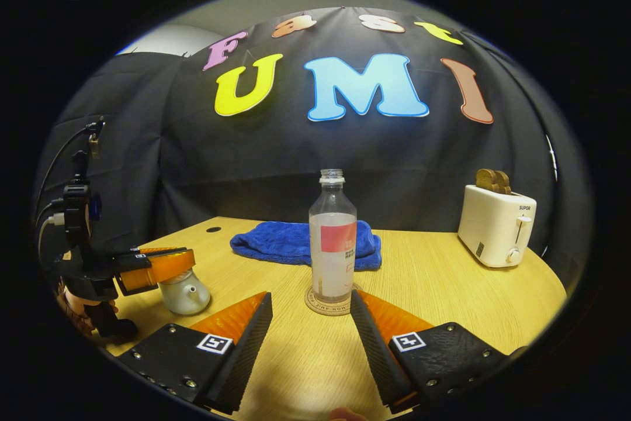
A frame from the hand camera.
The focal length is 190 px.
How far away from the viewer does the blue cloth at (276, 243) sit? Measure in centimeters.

Roughly 38.2 cm from the viewpoint.

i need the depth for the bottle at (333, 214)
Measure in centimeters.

19.0 cm from the camera.

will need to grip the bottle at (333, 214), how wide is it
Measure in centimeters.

About 5.0 cm across.

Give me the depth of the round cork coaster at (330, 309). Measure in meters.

Somewhere near 0.214 m.

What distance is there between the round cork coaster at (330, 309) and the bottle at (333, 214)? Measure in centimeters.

Just about 14.2 cm.

